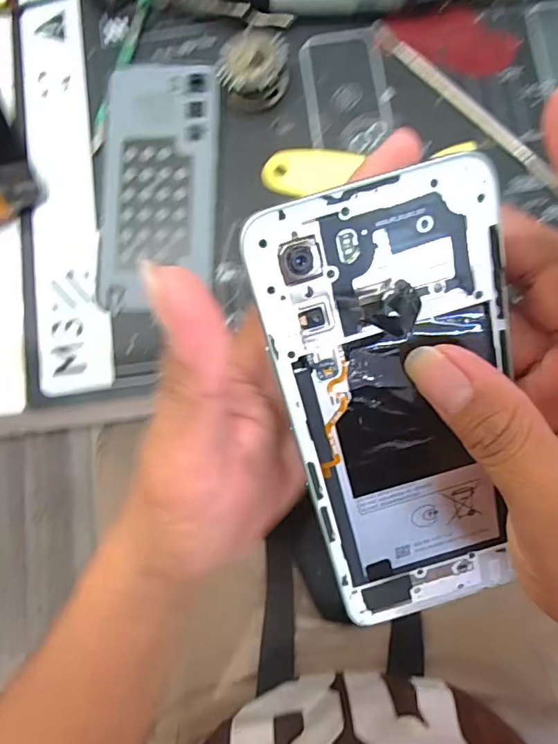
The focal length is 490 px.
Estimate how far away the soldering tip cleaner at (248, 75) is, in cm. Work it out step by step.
Edges: (252, 28), (252, 112)
Real size parallel to the image plane ≈ 5.2 cm
Size in pixels = 112 − 28 = 84 px
Distance = focal length × real size ÷ size in pixels = 490 × 5.2 ÷ 84 = 30.3 cm
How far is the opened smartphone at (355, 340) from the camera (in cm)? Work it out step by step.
Edges: (358, 181), (477, 590)
Real size parallel to the image plane ≈ 14.5 cm
Size in pixels = √((477 − 358)² + (590 − 181)²) = 426 px
Distance = focal length × real size ÷ size in pixels = 490 × 14.5 ÷ 426 = 16.7 cm
